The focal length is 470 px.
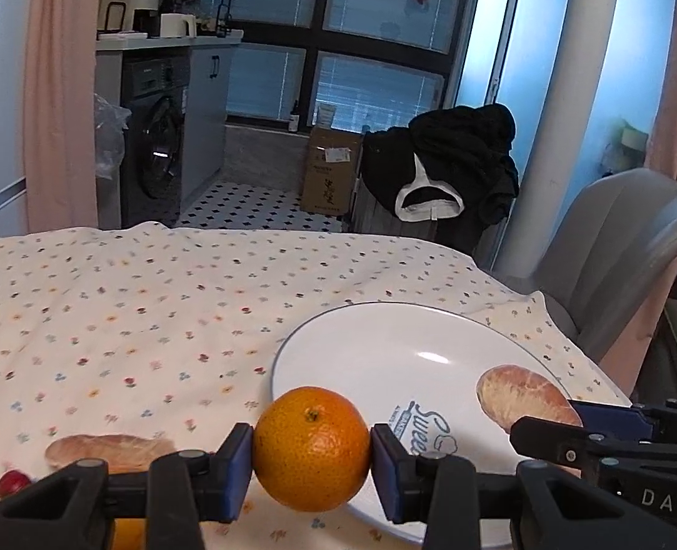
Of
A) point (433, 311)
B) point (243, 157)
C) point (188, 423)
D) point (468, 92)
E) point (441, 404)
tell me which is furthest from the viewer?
point (243, 157)

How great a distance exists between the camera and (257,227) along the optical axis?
2262 mm

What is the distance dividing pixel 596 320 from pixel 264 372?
0.922m

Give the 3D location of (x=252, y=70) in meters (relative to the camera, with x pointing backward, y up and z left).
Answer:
(-2.606, 1.249, 0.503)

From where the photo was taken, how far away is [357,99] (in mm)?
2675

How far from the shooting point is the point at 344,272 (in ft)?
1.550

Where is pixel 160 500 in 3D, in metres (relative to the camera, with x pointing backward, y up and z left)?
(-0.074, -0.041, 0.033)

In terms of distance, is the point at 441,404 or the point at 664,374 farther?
the point at 664,374

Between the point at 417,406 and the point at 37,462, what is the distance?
0.246 meters

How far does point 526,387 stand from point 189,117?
2.140 metres

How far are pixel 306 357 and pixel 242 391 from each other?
0.046m

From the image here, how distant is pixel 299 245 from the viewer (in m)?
0.504

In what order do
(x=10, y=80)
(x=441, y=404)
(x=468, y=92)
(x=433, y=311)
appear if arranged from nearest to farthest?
1. (x=441, y=404)
2. (x=433, y=311)
3. (x=10, y=80)
4. (x=468, y=92)

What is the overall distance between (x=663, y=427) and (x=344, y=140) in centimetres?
242.4

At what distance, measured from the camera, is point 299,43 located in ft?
8.211

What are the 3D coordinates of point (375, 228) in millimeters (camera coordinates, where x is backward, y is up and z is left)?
(-1283, 129, -102)

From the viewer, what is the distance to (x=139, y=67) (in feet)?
4.633

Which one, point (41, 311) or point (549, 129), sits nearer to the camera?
point (41, 311)

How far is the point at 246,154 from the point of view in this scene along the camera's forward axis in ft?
8.972

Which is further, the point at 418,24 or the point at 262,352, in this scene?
the point at 418,24

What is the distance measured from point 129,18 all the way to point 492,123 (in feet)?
4.522

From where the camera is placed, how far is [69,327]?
1.014 feet

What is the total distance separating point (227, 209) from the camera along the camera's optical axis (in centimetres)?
242.0
